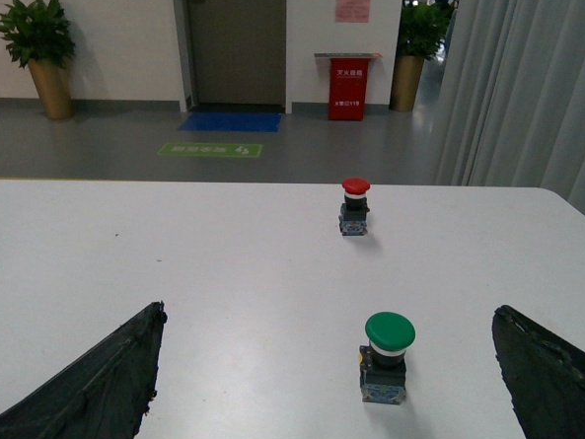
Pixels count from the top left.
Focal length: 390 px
i need the depth for the spot at [566, 251]
Answer: About 53.1 centimeters.
Work out whether the spot at [561, 232] or the spot at [130, 185] is the more distant one.
Answer: The spot at [130, 185].
whether the spot at [171, 248] is farther from the viewer than the spot at [247, 208]
Write 1 for yes and 0 for no.
Answer: 0
Need depth of the spot at [155, 255] from the camera.
Answer: About 51.4 centimeters.
Guess how far the spot at [337, 392] is from the lens.
Answer: About 33.5 centimeters.
